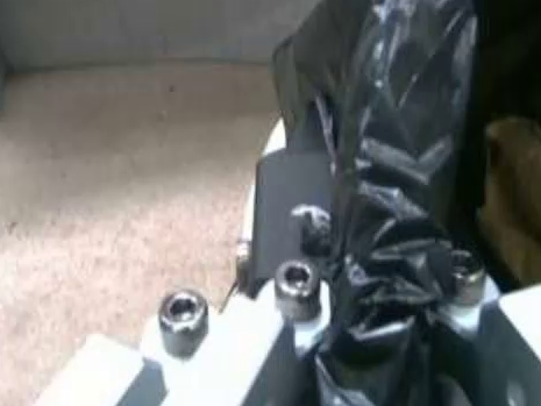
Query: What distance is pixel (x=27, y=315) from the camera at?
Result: roughly 55.9 cm
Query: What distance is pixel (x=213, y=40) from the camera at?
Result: roughly 77.3 cm
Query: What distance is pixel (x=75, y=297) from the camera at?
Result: roughly 56.6 cm
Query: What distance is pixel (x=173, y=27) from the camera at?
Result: roughly 76.8 cm
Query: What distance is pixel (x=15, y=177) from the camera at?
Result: roughly 68.8 cm
